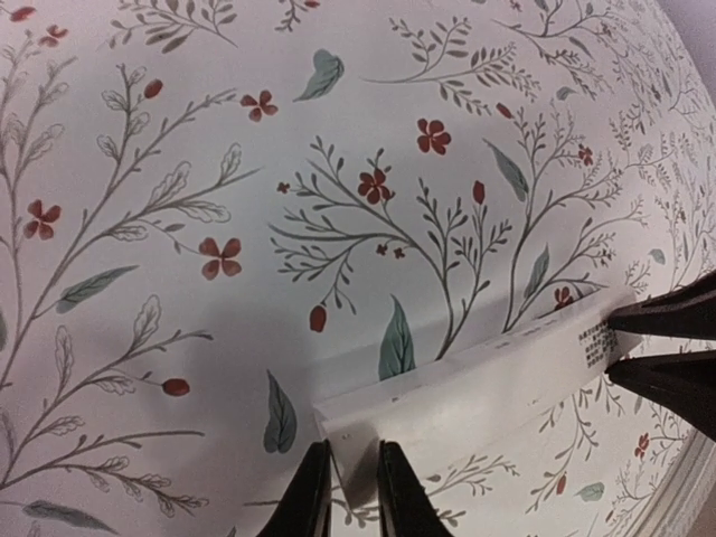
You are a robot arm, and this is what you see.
Does the surface at [482, 473] lie farther from the camera than the surface at [92, 224]? Return a boolean.

true

Quick one: the surface at [165, 20] nearer the lens than the surface at [651, 121]? Return a boolean.

true

The surface at [528, 477] — depth? Tell me briefly.

The estimated depth of the surface at [528, 477] from the camera is 14.1 centimeters.

